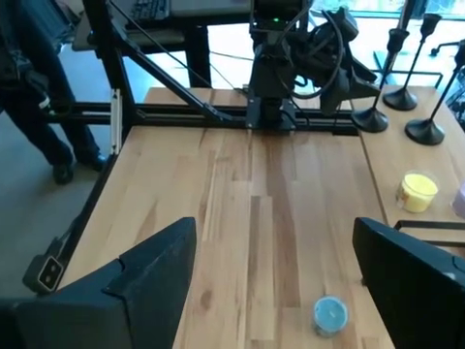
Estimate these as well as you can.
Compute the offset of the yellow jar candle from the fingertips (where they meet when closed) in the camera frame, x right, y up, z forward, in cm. (22.8, -0.1, 33.7)
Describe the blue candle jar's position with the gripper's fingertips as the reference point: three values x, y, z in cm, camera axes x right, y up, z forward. (10.8, -18.2, 35.9)
